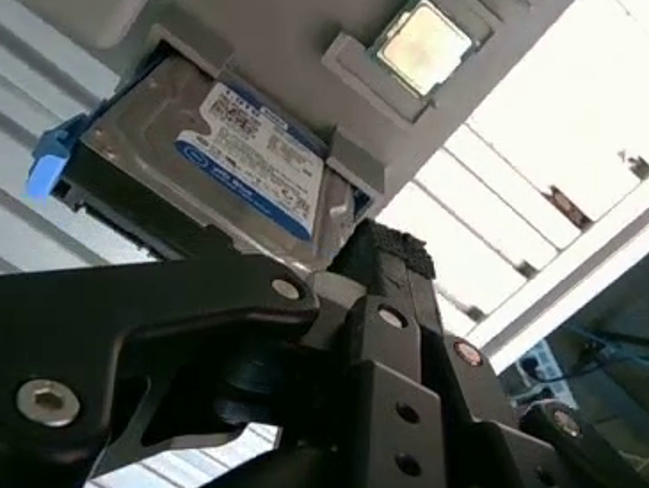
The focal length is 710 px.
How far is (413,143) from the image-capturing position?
359 mm

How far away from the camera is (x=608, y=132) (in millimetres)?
360

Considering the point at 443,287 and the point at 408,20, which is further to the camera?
the point at 443,287

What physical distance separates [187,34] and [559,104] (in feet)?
0.597

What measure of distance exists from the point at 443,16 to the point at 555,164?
0.336 feet

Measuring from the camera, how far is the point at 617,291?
1329mm

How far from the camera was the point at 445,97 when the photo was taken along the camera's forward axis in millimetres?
346

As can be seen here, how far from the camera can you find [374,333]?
0.116 m

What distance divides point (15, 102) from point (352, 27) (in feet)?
0.586

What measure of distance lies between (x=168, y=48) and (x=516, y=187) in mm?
189

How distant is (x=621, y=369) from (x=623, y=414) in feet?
0.336

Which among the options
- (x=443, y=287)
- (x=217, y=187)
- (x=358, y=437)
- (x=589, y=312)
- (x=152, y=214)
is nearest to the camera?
(x=358, y=437)

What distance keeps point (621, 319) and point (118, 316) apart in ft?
4.622

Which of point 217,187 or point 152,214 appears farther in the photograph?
point 217,187

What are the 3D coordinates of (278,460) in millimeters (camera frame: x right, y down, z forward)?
(-6, 27, 88)

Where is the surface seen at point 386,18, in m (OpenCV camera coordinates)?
(0.029, -0.103, 0.332)

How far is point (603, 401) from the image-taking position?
55.66 inches

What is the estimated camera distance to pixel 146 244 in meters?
0.227

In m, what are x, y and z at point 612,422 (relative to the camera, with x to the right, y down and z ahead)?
(0.610, 0.378, 1.449)

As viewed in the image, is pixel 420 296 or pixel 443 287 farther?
pixel 443 287

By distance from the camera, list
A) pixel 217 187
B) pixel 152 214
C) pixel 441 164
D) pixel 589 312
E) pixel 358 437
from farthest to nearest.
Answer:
pixel 589 312 → pixel 441 164 → pixel 217 187 → pixel 152 214 → pixel 358 437

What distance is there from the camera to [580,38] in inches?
13.37

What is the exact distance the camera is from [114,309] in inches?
3.64
